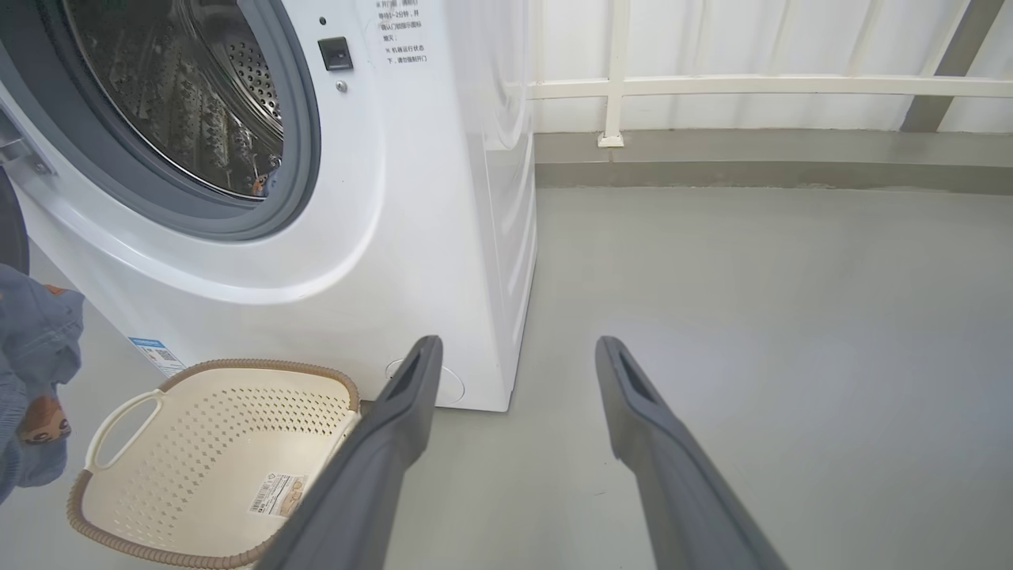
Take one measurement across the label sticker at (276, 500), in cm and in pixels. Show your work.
True span ≈ 5.3 cm
Edge pixels: (274, 515), (280, 473)
Span in pixels = √((280 − 274)² + (515 − 473)²) = 42 px
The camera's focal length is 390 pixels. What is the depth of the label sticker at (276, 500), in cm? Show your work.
Distance from the camera = focal length × true span / span in pixels = 390 × 5.3 / 42 = 49.2 cm
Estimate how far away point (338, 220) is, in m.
0.39
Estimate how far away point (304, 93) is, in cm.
31.3
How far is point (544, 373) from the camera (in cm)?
62.1
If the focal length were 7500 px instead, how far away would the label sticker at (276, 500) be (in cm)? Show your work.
Distance from the camera = focal length × true span / span in pixels = 7500 × 5.3 / 42 = 946.4 cm
